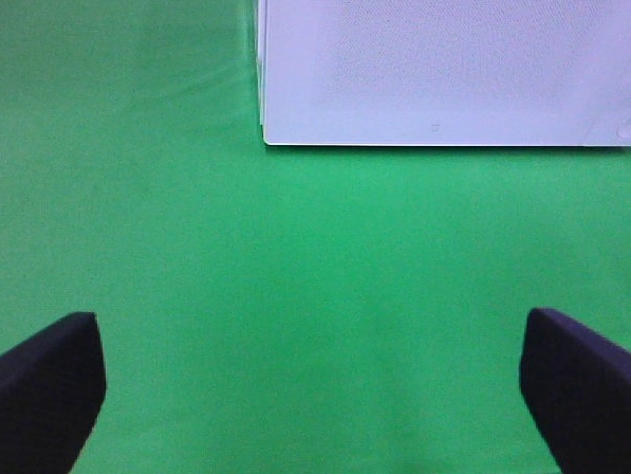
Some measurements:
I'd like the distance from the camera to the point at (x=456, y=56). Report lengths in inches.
17.1 in

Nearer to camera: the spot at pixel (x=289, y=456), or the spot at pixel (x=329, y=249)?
the spot at pixel (x=289, y=456)

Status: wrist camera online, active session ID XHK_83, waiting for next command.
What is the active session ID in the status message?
XHK_83

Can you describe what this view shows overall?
A plain green surface fills most of the view, with a pale lavender-white, straight-edged object reaching in from the top. Two dark gripper fingers poke in at the lower left and lower right corners.

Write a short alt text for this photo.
Pale flat-sided object on a green surface

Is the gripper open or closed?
Open

